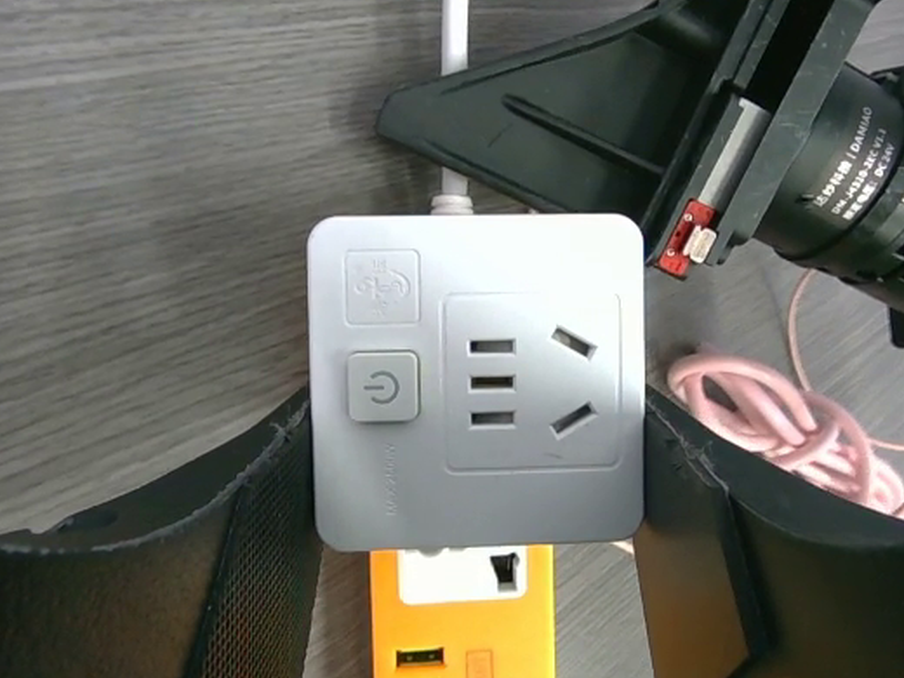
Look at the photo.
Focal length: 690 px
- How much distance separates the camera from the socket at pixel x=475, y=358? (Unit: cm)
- 11.6 centimeters
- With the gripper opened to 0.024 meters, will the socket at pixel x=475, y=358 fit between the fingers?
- No
